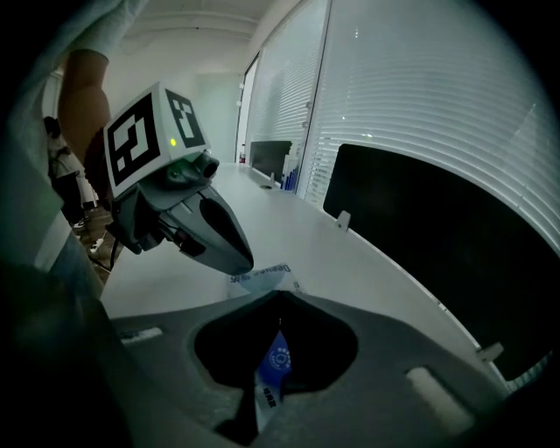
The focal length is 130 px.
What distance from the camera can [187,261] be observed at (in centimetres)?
20.0

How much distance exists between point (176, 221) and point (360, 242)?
409mm

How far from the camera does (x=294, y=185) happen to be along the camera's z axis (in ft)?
2.103

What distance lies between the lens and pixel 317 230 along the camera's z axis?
1.214 feet

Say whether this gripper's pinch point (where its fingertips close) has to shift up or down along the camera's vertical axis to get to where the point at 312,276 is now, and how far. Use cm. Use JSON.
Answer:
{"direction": "down", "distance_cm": 4.3}

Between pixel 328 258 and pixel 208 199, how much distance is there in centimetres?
25.3

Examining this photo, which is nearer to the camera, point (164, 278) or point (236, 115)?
point (164, 278)

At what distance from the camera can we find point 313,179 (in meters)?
0.537

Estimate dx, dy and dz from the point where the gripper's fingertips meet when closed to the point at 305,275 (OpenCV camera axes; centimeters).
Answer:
(5.2, 4.1, 12.0)

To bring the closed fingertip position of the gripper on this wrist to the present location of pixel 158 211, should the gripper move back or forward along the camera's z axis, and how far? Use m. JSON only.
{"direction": "back", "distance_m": 0.031}

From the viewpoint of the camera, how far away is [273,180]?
79.1 cm

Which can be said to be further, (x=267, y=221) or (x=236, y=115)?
(x=236, y=115)

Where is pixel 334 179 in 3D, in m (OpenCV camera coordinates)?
(0.176, -0.141, 0.401)

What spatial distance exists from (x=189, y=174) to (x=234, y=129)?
2506 mm

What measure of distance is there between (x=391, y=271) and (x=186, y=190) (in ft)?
1.348

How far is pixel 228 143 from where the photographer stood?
79.18 inches

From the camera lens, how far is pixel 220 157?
208.8 cm

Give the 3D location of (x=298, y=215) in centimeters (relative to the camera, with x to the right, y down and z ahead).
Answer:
(6.1, -2.5, 43.7)

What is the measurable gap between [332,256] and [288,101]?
823 millimetres

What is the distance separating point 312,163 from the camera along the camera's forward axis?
534 mm

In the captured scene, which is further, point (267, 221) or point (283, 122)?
point (283, 122)

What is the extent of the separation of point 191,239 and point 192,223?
1.4 cm

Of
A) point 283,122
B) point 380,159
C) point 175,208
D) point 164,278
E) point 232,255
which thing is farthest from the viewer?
point 283,122

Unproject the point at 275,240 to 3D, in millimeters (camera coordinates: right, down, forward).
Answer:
(-13, 40, 303)

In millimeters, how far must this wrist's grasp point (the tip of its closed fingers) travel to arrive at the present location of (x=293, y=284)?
92

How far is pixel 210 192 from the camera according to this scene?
0.146m

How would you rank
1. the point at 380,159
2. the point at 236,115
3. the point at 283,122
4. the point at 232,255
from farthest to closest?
the point at 236,115, the point at 283,122, the point at 380,159, the point at 232,255
